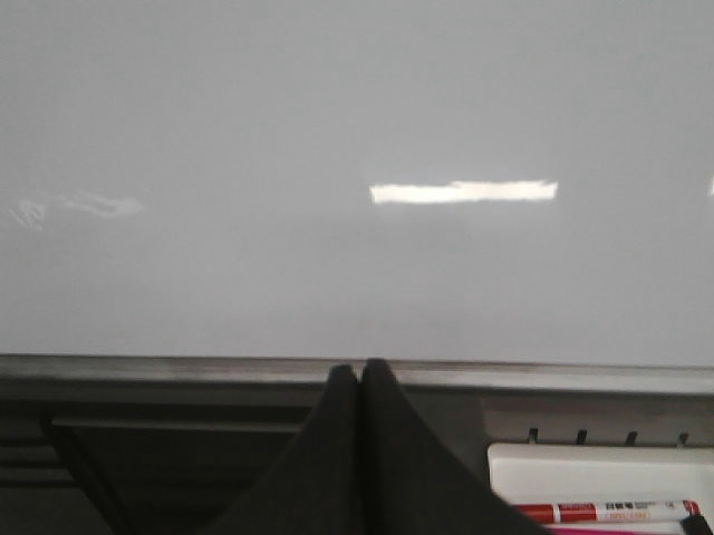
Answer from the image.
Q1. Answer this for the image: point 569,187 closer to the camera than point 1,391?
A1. Yes.

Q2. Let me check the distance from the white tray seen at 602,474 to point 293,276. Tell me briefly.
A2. I get 31.3 cm.

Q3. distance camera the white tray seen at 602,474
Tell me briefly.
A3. I'd estimate 46.4 cm.

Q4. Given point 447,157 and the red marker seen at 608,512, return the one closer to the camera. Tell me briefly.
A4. It's point 447,157.

